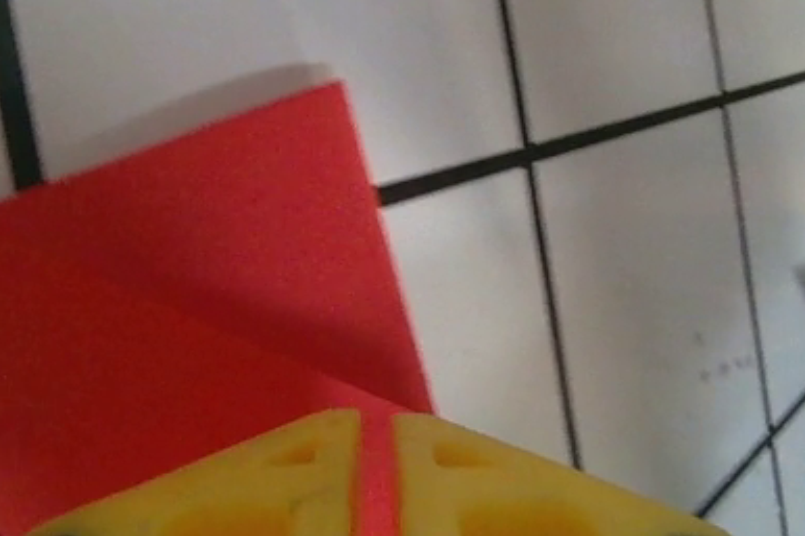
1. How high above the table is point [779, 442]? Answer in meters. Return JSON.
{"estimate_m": 0.000}
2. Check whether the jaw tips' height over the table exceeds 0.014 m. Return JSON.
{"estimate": true}
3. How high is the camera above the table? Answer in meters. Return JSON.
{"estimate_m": 0.096}
